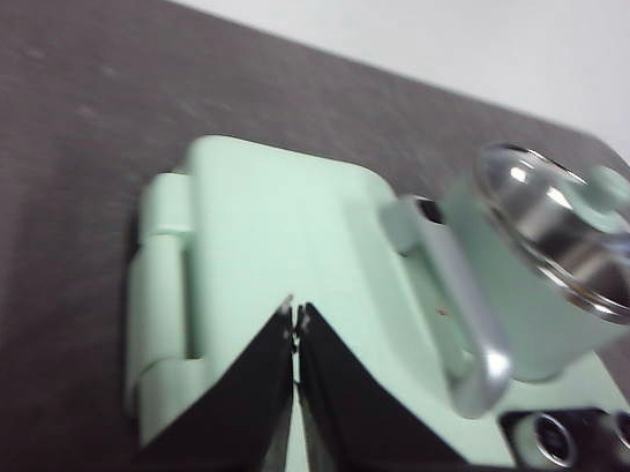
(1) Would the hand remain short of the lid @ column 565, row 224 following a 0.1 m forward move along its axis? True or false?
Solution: True
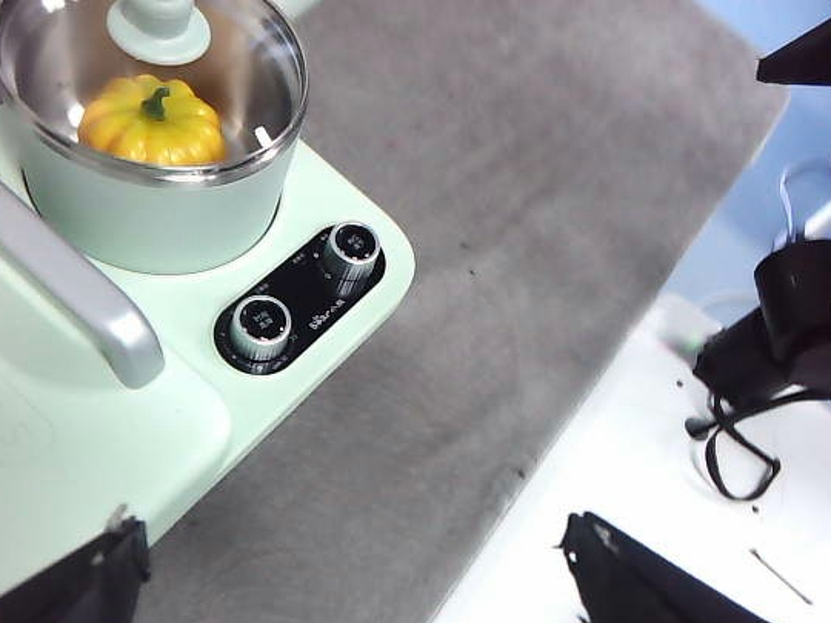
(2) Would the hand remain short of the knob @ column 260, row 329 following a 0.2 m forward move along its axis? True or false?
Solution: True
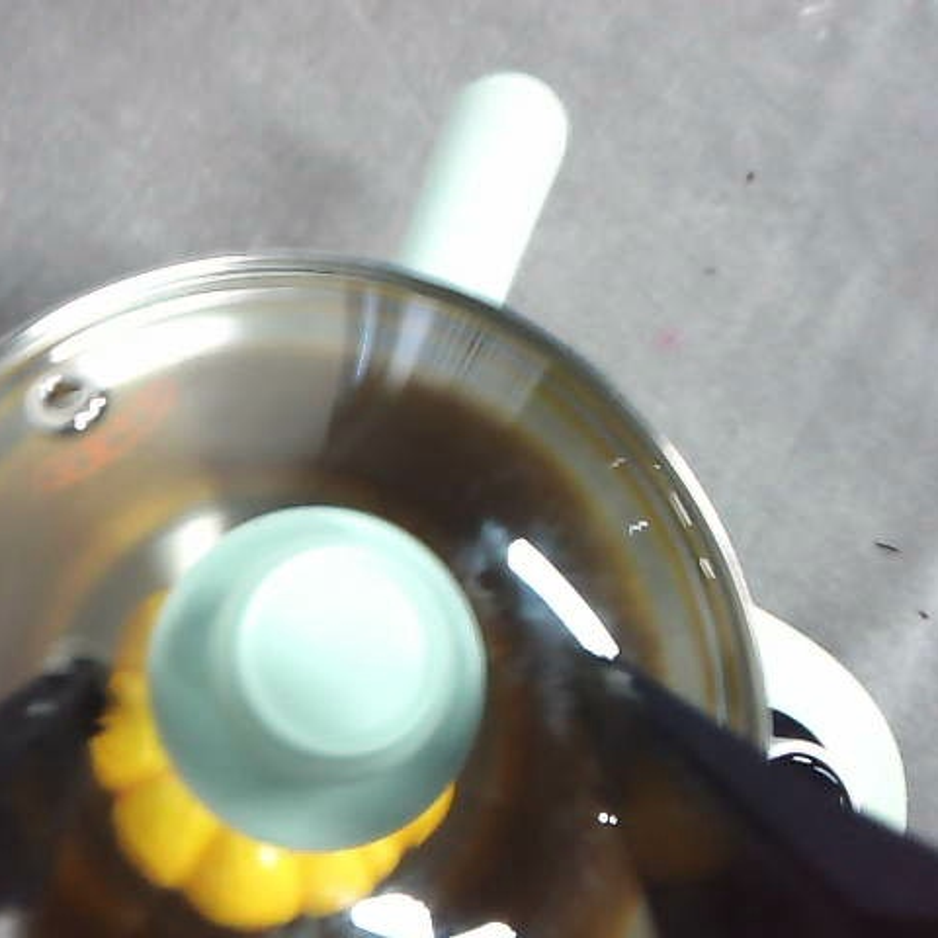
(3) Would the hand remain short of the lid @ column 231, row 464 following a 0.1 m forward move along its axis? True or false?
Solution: False
